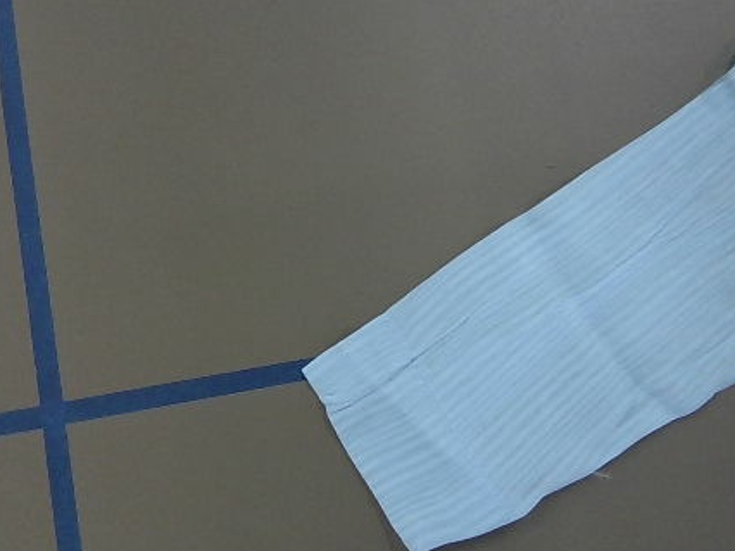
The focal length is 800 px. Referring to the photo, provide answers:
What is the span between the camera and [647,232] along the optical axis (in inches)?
16.47

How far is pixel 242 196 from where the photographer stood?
1.270 ft

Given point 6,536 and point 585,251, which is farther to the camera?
point 585,251

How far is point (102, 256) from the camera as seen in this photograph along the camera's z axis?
1.217 ft

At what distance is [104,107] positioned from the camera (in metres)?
0.38

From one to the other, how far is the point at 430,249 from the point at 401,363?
0.06m

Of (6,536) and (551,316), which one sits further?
(551,316)

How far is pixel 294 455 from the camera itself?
1.219 ft

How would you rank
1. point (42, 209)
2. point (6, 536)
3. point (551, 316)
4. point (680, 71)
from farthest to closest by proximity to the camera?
1. point (680, 71)
2. point (551, 316)
3. point (42, 209)
4. point (6, 536)

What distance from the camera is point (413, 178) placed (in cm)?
40.3

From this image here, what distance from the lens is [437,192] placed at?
404 mm

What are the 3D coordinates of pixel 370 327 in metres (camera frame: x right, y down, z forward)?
(0.001, 0.025, 0.385)

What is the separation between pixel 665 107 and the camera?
433mm

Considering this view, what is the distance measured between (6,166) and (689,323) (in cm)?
34.3

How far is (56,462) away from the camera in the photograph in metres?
0.35

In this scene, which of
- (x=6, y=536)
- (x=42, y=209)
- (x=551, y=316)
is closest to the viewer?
(x=6, y=536)

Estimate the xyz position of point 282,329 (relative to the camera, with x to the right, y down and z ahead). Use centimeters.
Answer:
(-4.1, 2.5, 38.0)

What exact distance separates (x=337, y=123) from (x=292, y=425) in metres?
0.15

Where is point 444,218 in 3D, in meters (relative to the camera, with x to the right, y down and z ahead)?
(0.038, -0.029, 0.402)

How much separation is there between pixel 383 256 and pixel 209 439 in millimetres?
120

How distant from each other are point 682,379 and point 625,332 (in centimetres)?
3.6

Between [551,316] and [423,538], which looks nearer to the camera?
[423,538]

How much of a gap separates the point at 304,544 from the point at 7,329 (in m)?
0.17
